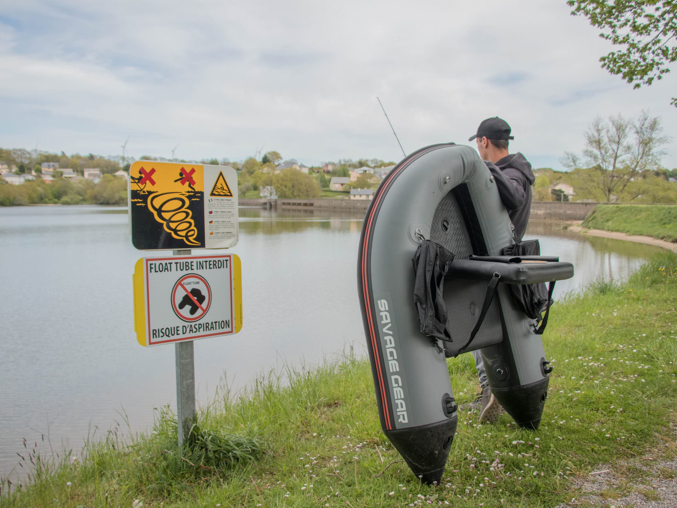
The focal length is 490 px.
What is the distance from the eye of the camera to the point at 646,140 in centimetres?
4412

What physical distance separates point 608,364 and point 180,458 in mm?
3764

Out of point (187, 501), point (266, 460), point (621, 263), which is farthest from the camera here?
point (621, 263)

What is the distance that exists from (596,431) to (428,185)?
1927mm

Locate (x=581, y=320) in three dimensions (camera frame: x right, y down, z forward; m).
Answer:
(3.33, 0.91, 6.65)

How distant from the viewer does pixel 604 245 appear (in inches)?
1032

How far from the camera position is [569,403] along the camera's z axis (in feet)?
11.8

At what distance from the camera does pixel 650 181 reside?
4727 centimetres

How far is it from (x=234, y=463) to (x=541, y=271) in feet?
6.72

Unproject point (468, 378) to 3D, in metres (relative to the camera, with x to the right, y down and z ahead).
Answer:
(1.23, 1.17, 4.61)

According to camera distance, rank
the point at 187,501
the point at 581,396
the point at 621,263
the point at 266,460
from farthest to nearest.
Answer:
the point at 621,263, the point at 581,396, the point at 266,460, the point at 187,501

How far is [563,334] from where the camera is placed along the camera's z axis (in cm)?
598

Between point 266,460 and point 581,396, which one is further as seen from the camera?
point 581,396

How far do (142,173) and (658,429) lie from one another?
3517mm

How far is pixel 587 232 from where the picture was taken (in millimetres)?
36088

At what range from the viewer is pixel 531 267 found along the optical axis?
97.6 inches

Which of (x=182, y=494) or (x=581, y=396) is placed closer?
(x=182, y=494)

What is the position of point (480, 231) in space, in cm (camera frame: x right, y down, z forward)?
(93, -15, 320)

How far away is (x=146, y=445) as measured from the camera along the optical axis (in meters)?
3.45

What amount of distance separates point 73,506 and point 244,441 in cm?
94

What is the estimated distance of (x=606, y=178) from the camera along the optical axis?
4760 centimetres

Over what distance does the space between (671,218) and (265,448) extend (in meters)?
34.0
